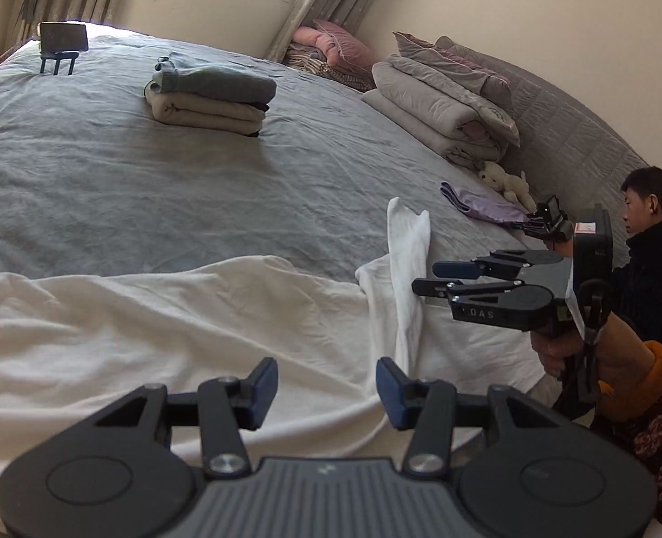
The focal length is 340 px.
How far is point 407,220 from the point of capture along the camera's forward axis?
52.6 centimetres

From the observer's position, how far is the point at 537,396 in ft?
1.139

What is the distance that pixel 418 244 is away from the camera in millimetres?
443

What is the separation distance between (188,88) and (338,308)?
0.399 metres

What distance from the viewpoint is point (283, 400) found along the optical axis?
0.639 ft

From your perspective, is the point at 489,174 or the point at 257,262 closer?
the point at 257,262

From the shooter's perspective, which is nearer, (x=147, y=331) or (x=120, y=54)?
(x=147, y=331)

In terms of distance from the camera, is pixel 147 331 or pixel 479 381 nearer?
pixel 147 331

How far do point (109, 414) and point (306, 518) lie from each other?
5.9 cm

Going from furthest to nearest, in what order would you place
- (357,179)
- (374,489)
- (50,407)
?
(357,179) → (50,407) → (374,489)

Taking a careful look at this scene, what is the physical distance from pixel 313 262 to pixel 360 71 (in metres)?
2.197

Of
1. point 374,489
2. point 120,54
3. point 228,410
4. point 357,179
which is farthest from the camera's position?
point 120,54

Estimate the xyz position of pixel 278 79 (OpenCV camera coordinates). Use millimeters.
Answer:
(-193, -714, 1123)

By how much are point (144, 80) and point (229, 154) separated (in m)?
0.382

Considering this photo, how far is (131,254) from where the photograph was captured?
0.234 meters

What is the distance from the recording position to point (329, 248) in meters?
0.368

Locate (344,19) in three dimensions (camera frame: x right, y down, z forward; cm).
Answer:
(12.4, -212.4, 231.7)

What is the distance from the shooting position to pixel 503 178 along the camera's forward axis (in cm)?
129.3

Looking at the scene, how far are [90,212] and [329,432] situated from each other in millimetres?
265

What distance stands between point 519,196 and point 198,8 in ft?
7.880

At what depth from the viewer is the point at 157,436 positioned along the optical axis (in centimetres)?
6.7

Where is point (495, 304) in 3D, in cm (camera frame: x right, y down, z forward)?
(13.4, 2.8, 25.3)

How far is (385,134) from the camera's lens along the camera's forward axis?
42.98 inches
